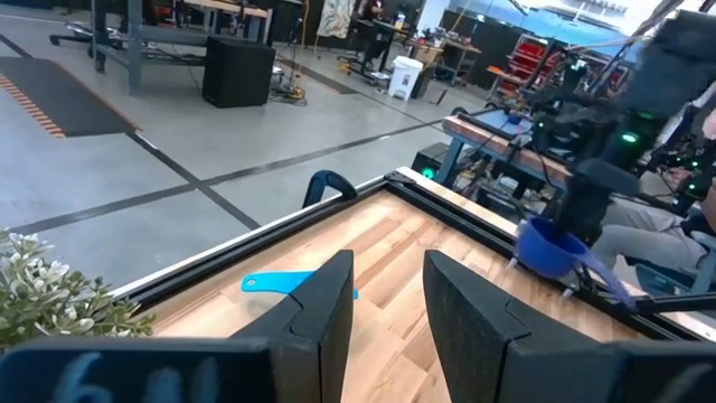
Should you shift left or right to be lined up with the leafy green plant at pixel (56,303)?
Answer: left
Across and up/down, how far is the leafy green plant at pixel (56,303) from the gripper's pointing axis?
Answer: left 0.14 m / down 0.03 m
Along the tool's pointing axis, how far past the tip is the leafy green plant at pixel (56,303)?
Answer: roughly 0.03 m
